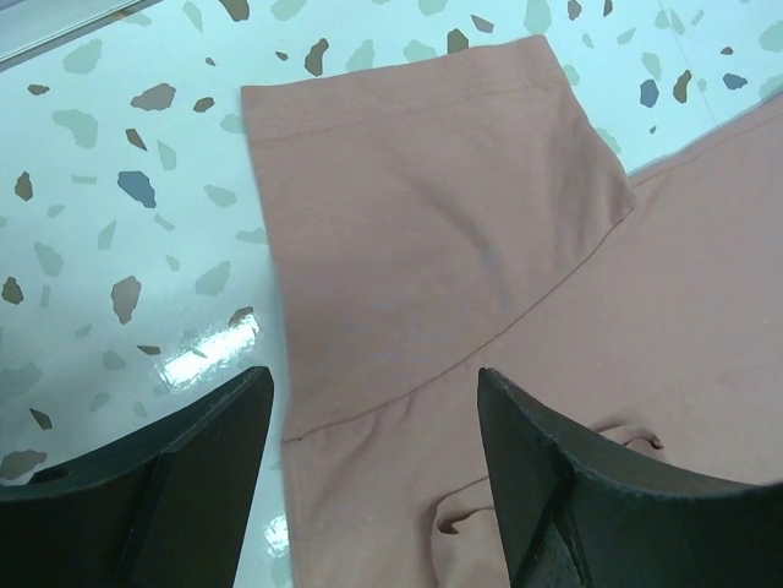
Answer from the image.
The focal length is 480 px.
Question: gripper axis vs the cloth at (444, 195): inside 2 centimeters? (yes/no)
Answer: no

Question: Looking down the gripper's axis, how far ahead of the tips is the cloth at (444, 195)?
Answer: Along the gripper's pointing direction, the cloth at (444, 195) lies ahead of the fingertips by 12.5 centimeters.

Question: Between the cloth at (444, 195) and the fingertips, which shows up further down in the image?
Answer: The fingertips are further down in the image.

